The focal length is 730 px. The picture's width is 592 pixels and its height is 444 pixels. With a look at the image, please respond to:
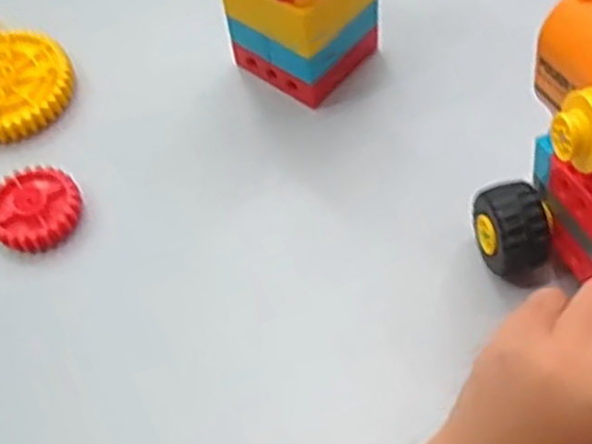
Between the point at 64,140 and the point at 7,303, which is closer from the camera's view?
the point at 7,303

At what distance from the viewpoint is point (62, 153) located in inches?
17.16

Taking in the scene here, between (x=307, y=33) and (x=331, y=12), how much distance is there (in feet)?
0.060

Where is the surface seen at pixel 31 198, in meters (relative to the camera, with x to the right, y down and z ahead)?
(-0.141, -0.011, 0.403)

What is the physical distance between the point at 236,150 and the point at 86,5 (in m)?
0.156

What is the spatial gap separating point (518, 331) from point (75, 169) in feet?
0.902

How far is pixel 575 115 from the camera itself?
290mm

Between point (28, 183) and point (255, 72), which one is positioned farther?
point (255, 72)

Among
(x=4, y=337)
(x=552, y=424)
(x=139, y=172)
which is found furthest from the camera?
(x=139, y=172)

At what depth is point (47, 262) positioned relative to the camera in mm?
400

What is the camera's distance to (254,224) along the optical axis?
1.360 feet

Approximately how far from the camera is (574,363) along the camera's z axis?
236 mm

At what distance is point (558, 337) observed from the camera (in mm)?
247

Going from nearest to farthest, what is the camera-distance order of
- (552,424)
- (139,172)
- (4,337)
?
(552,424) → (4,337) → (139,172)

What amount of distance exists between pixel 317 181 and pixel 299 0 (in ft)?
0.310

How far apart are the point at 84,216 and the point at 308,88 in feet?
0.478

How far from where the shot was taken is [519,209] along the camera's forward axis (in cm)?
34.1

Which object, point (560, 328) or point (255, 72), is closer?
point (560, 328)

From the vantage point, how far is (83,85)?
0.464m

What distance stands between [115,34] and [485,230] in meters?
0.272

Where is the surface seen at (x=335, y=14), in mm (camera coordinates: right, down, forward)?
(22, -109, 406)

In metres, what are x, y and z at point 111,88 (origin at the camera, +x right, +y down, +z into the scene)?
(-0.111, -0.079, 0.463)

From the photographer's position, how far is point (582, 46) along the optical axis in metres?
0.318
